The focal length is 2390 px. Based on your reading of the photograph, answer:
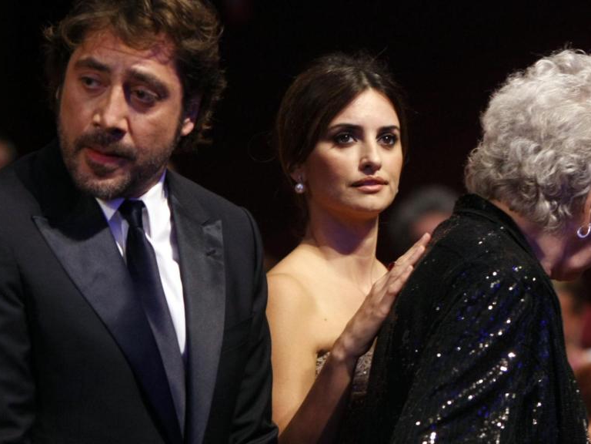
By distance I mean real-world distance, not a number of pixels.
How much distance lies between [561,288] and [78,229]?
465 centimetres

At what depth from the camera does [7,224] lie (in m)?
3.61

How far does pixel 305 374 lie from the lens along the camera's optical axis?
487 cm

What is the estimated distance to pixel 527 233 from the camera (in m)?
3.80

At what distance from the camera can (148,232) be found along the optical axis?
3.99 meters

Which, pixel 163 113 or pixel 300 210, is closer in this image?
pixel 163 113

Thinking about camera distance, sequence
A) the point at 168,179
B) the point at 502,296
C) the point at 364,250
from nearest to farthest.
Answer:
the point at 502,296, the point at 168,179, the point at 364,250

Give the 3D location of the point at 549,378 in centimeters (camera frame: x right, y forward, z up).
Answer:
(37, 346, -23)

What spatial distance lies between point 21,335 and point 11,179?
324 millimetres

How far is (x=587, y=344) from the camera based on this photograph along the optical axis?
881 centimetres

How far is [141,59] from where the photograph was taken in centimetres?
390

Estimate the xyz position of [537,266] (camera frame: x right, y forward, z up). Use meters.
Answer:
(0.36, 3.59, -0.07)

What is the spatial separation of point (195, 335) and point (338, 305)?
4.41 ft

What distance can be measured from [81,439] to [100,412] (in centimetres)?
5

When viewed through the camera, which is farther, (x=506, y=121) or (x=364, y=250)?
(x=364, y=250)

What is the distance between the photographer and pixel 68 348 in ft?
11.7

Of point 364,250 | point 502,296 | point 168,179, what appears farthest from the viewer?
point 364,250

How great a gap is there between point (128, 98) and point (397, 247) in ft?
14.6

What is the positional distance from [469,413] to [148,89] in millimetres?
921

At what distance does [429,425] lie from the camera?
3.28m

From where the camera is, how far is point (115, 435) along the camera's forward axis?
12.0ft

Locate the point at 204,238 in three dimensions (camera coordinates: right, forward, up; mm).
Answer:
(-157, 4100, -28)
